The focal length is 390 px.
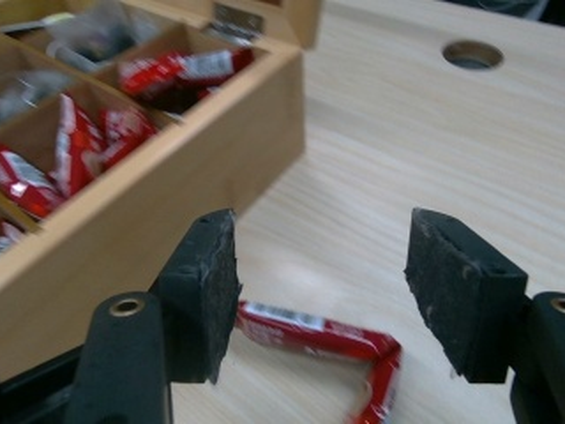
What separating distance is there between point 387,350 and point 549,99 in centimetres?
24.5

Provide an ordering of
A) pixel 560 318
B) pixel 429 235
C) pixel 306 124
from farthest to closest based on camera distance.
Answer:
pixel 306 124 > pixel 429 235 > pixel 560 318

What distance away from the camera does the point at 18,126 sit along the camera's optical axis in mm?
180

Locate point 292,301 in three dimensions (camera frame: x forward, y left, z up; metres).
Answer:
(0.194, -0.005, -0.045)

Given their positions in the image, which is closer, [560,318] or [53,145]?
[560,318]

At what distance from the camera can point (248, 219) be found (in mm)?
228

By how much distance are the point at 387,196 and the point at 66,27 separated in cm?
22.2

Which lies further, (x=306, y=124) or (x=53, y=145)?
(x=306, y=124)

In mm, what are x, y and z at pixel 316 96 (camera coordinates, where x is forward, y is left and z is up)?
(299, -27, 90)

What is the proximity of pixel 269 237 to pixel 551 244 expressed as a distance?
0.15 m

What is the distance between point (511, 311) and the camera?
0.227 ft

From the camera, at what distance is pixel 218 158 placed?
186mm

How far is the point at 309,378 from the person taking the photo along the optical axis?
0.17 meters

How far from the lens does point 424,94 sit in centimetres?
29.3

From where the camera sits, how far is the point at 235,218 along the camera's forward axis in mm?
225

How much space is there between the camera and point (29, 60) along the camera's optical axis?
22.4cm

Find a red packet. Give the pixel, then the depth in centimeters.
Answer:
[322,341], 16.0 centimeters

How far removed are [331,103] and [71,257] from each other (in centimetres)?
21.5
